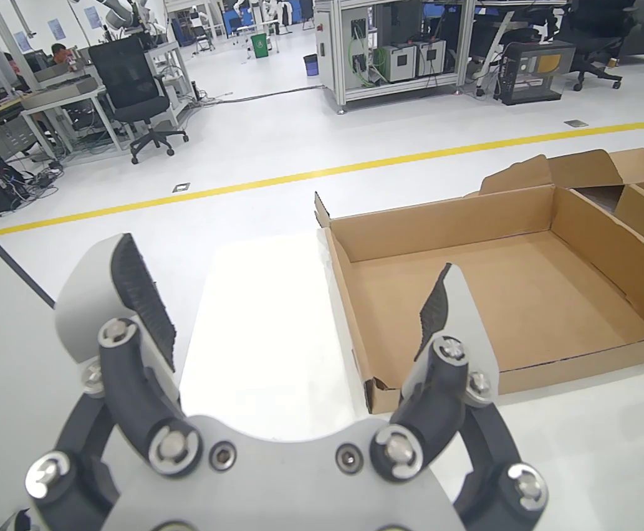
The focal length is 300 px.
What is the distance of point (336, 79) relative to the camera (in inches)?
108.20

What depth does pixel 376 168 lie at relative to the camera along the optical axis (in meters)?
2.027

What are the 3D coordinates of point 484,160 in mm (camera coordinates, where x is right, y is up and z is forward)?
(1039, 675, 1978)

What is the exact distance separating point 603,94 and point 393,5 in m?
2.066

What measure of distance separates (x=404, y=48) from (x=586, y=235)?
3.048 metres

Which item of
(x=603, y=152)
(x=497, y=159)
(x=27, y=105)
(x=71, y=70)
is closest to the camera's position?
(x=603, y=152)

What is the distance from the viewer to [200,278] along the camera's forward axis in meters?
1.423

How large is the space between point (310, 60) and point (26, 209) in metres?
3.988

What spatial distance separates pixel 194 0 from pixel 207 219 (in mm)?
6376

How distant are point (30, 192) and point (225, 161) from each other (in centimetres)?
199.9

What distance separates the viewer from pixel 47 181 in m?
2.555

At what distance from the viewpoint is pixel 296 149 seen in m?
2.392

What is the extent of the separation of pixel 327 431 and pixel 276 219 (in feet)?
4.999

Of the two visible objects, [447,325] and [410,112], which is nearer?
[447,325]

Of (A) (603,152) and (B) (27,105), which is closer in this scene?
(A) (603,152)

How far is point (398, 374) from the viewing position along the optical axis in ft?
1.012

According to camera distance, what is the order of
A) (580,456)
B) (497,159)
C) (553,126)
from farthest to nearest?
(553,126), (497,159), (580,456)

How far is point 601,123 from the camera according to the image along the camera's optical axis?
7.286ft

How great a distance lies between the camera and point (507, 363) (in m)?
0.309

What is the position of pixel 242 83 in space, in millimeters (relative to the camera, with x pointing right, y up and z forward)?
(-1173, 2746, 4197)

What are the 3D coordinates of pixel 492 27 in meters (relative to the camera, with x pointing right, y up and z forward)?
(1.556, 2.148, 2.627)

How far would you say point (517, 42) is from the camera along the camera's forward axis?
246.1 centimetres

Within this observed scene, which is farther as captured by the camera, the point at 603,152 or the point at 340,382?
the point at 603,152
